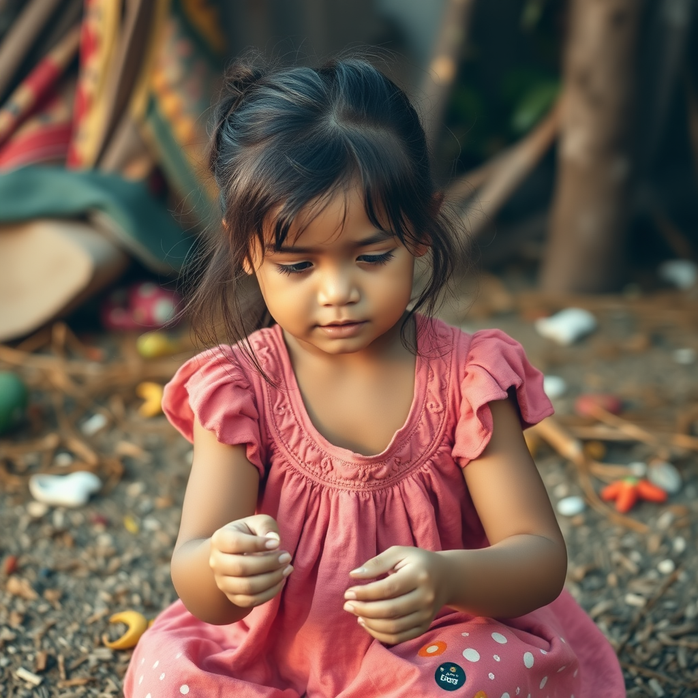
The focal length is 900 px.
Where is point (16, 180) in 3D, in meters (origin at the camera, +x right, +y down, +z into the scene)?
(-1.08, -0.54, 2.91)

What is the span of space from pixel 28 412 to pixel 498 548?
5.34 feet

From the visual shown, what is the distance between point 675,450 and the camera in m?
2.24

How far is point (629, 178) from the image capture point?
9.79 feet

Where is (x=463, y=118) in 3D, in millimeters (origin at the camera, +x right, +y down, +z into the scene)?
(447, -902, 3529)

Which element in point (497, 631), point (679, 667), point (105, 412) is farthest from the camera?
point (105, 412)

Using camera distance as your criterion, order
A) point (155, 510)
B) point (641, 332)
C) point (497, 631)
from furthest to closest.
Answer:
point (641, 332), point (155, 510), point (497, 631)

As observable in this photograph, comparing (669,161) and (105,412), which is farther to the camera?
(669,161)

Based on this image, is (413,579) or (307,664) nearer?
(413,579)

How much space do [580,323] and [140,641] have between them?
1932mm

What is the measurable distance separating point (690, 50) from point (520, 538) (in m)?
2.60

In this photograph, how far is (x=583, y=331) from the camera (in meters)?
2.91

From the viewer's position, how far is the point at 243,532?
1.07 metres

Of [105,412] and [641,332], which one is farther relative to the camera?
[641,332]

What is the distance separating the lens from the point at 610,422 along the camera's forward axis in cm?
234

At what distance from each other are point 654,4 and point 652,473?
1.63 m

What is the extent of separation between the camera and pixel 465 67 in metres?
3.61

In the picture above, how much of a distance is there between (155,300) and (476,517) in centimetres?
183

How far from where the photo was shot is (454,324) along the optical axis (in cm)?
288

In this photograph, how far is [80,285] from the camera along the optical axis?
2764 millimetres

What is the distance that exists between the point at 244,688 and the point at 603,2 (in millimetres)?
2341

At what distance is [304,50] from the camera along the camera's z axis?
3326mm

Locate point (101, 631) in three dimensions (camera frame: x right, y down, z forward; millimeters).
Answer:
(-461, 526, 1676)
